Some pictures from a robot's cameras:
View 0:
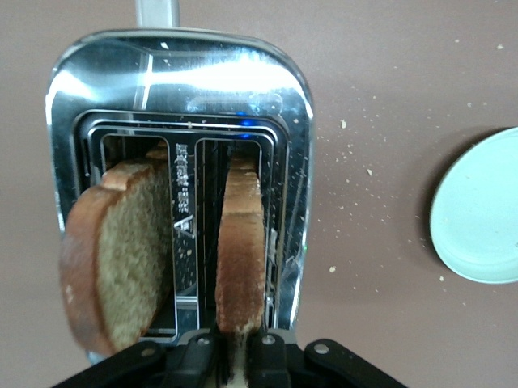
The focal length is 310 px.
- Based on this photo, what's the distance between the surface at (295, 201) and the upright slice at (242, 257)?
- Somewhere around 7.9 centimetres.
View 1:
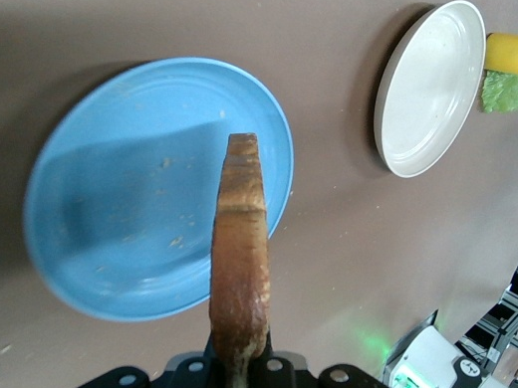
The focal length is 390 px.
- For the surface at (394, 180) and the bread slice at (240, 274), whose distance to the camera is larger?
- The surface at (394, 180), it's more distant.
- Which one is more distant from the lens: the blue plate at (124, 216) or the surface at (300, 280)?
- Probably the surface at (300, 280).
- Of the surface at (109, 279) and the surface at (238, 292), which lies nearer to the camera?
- The surface at (238, 292) is closest.
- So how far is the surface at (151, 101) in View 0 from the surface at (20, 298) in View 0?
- approx 39.7 centimetres
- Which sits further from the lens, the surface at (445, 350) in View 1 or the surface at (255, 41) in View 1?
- The farther one is the surface at (445, 350) in View 1.
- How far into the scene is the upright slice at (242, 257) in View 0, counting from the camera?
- Approximately 11.3 centimetres.
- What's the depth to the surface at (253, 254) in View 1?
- Roughly 11.4 centimetres from the viewpoint.
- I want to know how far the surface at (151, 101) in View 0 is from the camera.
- Looks like 16.3 centimetres.
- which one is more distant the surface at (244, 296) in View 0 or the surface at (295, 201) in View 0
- The surface at (295, 201) in View 0, I'd say.
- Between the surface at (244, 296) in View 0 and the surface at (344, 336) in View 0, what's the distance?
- Approximately 38.9 centimetres.
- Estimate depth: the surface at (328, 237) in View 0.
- Estimated at 39.4 centimetres.
